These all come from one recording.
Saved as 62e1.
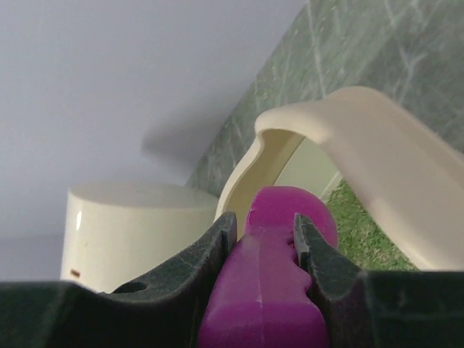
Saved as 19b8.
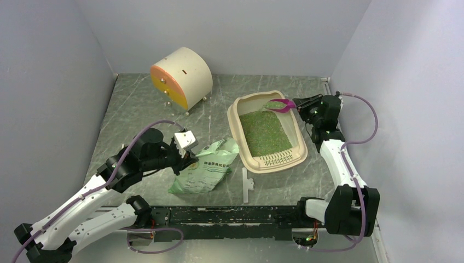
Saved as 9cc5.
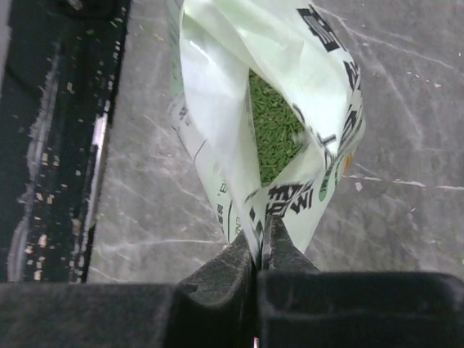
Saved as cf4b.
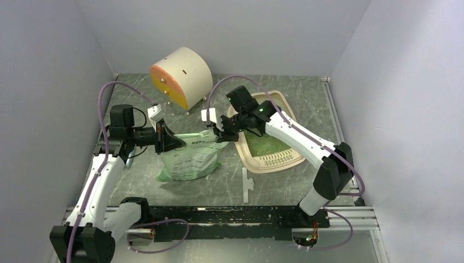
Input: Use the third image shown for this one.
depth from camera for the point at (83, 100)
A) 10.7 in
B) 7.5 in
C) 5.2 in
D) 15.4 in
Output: D
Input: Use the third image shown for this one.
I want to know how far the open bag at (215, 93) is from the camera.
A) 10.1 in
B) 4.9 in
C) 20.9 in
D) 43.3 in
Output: B
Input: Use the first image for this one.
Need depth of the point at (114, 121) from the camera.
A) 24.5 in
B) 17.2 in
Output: A
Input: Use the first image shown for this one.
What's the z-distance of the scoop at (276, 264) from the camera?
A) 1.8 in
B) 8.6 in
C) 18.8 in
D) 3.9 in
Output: D
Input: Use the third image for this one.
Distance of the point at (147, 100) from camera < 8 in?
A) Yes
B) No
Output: B
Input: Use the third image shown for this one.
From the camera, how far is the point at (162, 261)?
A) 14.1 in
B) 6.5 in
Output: A
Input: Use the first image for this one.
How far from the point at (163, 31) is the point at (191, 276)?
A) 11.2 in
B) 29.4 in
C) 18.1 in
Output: C
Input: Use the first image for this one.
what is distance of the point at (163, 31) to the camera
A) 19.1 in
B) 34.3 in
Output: A
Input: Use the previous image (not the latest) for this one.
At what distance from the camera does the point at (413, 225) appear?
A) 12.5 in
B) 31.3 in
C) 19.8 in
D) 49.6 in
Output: A
